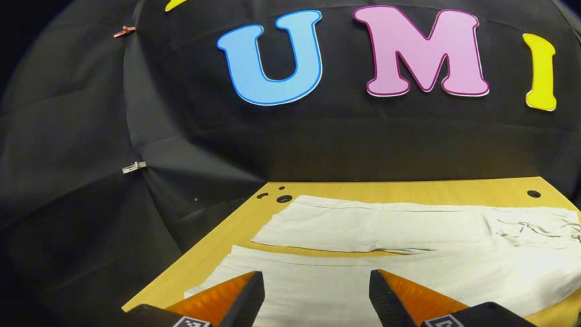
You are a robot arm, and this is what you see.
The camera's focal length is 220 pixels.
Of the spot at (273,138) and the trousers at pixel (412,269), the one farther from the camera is the spot at (273,138).
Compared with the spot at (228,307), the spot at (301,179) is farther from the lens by 652 millimeters.
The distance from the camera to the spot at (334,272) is 352 millimeters.
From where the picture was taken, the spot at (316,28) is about 456 millimeters away.
